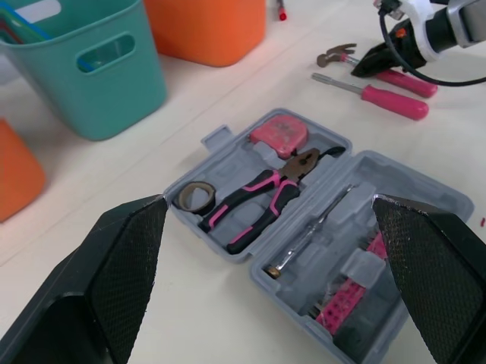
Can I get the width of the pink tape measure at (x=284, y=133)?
0.06 meters.
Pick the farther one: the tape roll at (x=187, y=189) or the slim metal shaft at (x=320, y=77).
The slim metal shaft.
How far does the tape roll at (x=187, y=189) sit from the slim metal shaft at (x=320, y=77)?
0.28 meters.
